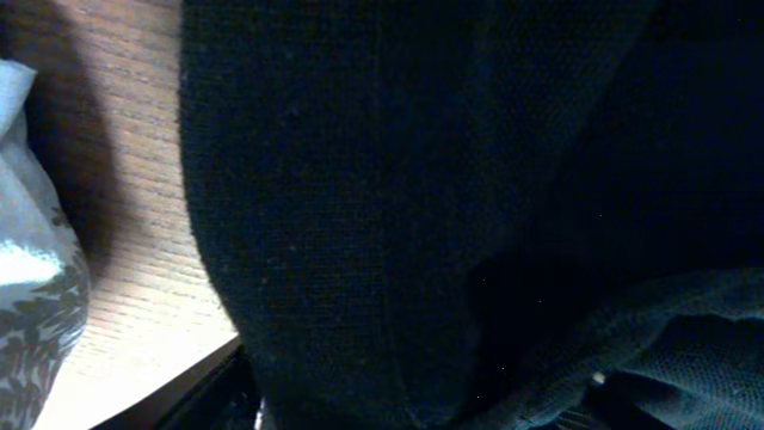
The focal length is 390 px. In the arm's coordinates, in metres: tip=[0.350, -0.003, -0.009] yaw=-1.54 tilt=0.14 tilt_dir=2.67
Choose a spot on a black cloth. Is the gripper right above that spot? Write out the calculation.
Black cloth: pixel (473, 165)
Spot straight below the gripper: (383, 337)
Gap right in the picture ≈ 0.016 m
Gap up in the picture ≈ 0.053 m
Picture right, in the arm's axes = (cos(yaw), sin(yaw)) = (cos(-1.54), sin(-1.54)) = (0.031, -1.000)
Picture up, in the arm's axes = (-sin(yaw), cos(yaw)) = (1.000, 0.031)
Move = gap right * picture right + gap up * picture up = 0.016 * (0.031, -1.000) + 0.053 * (1.000, 0.031) = (0.053, -0.014) m
New position = tip + move = (0.350, -0.003) + (0.053, -0.014) = (0.403, -0.017) m
Length of the move = sqrt(0.053^2 + (-0.014)^2) = 0.055 m
Lined up (within 0.02 m)? 0.055 >= 0.02, so no
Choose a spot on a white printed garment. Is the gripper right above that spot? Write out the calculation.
White printed garment: pixel (43, 269)
Spot straight below the gripper: (383, 337)
Gap right in the picture ≈ -0.058 m
Gap up in the picture ≈ 0.036 m
Picture right, in the arm's axes = (cos(yaw), sin(yaw)) = (cos(-1.54), sin(-1.54)) = (0.031, -1.000)
Picture up, in the arm's axes = (-sin(yaw), cos(yaw)) = (1.000, 0.031)
Move = gap right * picture right + gap up * picture up = -0.058 * (0.031, -1.000) + 0.036 * (1.000, 0.031) = (0.034, 0.059) m
New position = tip + move = (0.350, -0.003) + (0.034, 0.059) = (0.384, 0.056) m
Length of the move = sqrt(0.034^2 + 0.059^2) = 0.068 m
Lined up (within 0.02 m)? 0.068 >= 0.02, so no
